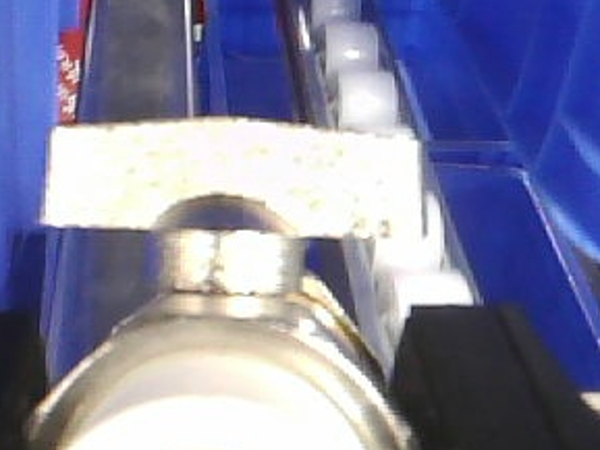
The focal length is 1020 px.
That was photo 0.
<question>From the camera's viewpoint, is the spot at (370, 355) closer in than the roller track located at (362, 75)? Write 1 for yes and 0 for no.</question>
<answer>1</answer>
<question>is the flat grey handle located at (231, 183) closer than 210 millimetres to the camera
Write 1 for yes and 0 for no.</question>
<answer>1</answer>
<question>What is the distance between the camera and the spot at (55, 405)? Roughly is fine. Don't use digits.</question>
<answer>Ninety-nine millimetres.</answer>
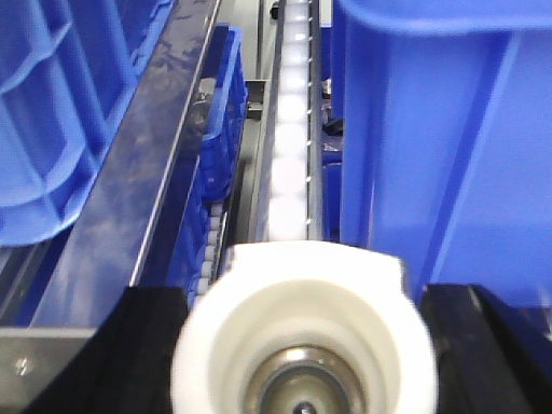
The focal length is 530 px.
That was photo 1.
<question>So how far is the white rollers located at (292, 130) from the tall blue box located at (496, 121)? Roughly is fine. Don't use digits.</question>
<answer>One hundred seventy-five millimetres.</answer>
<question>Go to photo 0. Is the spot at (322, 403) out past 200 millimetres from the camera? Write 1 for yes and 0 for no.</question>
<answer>0</answer>
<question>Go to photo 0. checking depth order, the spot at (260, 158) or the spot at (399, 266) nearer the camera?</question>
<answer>The spot at (260, 158).</answer>
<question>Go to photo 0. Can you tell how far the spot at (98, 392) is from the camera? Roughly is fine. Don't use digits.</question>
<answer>Ninety-three millimetres.</answer>
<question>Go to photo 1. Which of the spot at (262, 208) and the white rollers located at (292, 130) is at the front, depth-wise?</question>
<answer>The spot at (262, 208).</answer>
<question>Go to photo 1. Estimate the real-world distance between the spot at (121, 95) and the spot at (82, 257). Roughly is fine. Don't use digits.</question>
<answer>One hundred thirty-five millimetres.</answer>
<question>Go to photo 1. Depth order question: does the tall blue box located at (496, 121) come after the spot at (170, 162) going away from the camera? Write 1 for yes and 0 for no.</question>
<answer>0</answer>
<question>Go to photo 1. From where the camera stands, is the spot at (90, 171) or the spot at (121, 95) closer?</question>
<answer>The spot at (90, 171).</answer>
